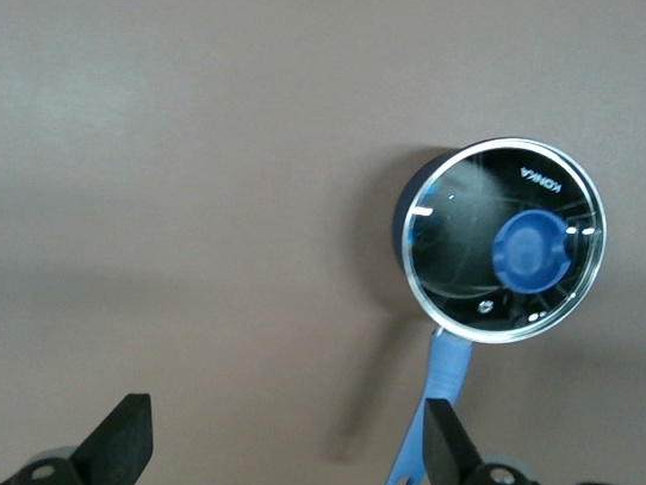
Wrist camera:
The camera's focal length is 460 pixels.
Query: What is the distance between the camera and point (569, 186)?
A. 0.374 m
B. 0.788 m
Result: A. 0.374 m
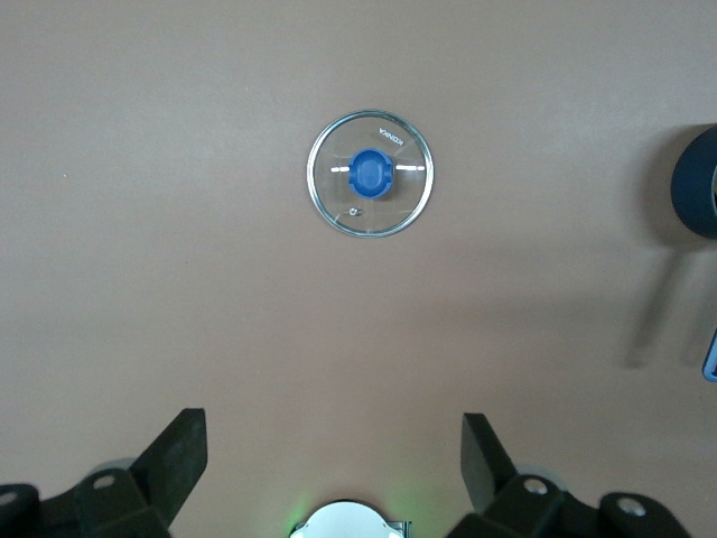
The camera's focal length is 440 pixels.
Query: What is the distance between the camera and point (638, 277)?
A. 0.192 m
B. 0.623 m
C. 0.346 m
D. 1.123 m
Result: B. 0.623 m
